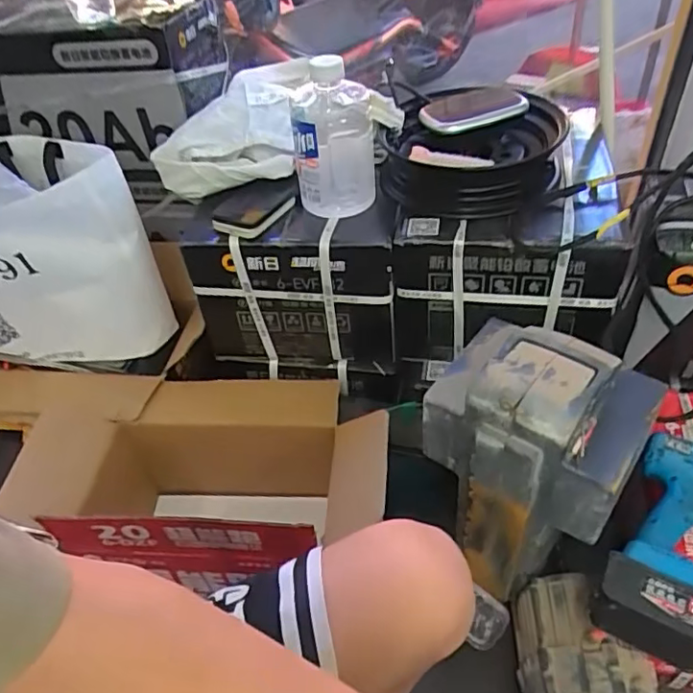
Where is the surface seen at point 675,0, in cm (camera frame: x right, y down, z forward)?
(101.6, -107.0, 182.7)

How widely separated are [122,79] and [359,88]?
0.332m

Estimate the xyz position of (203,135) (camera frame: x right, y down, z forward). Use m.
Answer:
(-0.194, -0.287, 0.804)

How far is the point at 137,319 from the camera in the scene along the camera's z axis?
2.805ft

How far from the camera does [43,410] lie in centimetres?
83.2

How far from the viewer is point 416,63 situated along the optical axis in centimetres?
170.4

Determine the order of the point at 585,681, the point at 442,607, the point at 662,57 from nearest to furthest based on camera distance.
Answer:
the point at 442,607 < the point at 585,681 < the point at 662,57

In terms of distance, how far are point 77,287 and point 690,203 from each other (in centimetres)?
82.1

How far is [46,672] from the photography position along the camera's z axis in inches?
8.42

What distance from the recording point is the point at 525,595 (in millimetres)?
719

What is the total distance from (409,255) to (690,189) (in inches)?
15.22

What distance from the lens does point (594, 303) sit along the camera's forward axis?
745 millimetres

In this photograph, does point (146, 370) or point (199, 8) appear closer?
point (199, 8)

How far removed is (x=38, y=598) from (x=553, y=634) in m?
0.603

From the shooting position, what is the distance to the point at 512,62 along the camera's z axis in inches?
90.11

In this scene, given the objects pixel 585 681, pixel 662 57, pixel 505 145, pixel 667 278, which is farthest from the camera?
pixel 662 57

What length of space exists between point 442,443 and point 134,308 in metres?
0.477

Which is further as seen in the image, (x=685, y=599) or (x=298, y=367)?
(x=298, y=367)

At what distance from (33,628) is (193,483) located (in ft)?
2.363

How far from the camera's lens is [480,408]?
0.586m

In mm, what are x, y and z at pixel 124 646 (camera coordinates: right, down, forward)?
(-84, 113, 223)

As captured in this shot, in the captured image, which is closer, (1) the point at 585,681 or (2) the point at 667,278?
(1) the point at 585,681

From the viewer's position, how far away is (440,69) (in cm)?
202.8
